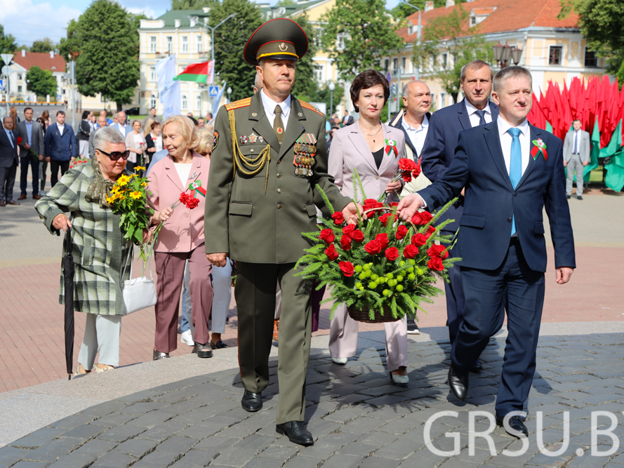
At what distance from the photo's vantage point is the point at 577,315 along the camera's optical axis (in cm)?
790

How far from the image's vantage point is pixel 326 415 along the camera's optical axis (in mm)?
4328

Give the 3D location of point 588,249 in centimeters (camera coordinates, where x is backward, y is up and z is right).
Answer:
(-1250, -27, 475)

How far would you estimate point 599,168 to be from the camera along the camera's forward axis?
3510 centimetres

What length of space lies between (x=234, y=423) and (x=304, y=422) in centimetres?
41

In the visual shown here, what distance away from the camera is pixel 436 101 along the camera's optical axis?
2905 inches

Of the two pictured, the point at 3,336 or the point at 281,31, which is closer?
the point at 281,31

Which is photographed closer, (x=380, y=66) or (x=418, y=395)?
(x=418, y=395)

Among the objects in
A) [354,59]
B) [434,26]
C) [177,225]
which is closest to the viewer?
[177,225]

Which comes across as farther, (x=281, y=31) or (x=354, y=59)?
(x=354, y=59)

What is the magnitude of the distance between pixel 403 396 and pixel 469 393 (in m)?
0.46

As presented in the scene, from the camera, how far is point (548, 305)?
27.7ft

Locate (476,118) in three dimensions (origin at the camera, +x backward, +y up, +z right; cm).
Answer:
(-564, 90, 128)

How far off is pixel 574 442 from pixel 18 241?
10373 mm

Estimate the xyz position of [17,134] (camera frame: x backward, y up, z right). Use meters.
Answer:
(-17.58, 2.40, -7.07)

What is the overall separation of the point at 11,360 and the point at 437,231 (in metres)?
3.86

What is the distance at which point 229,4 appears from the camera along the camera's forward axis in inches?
3051

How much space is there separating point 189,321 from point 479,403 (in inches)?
118

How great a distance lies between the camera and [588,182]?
966 inches

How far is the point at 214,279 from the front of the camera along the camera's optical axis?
6.29 metres

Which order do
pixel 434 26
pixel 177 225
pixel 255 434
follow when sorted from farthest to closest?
pixel 434 26 > pixel 177 225 > pixel 255 434

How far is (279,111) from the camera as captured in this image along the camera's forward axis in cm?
418

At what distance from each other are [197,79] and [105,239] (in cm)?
2115
